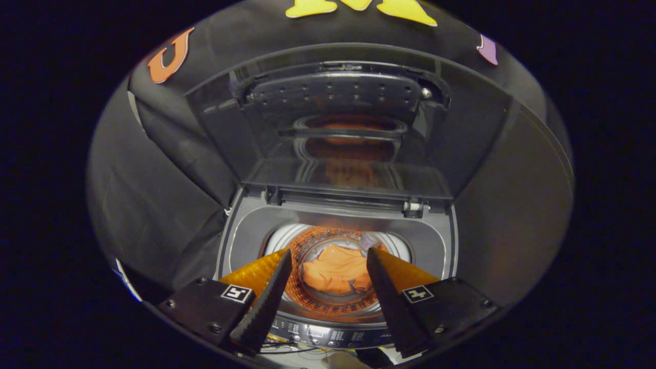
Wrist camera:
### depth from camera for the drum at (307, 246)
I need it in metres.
0.254 metres

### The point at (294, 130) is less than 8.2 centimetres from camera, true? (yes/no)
No

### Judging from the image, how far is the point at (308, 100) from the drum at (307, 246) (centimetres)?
23.8 centimetres

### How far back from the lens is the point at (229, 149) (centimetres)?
18.3 centimetres

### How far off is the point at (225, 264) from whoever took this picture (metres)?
0.183 metres

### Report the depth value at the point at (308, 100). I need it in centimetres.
12.0 centimetres

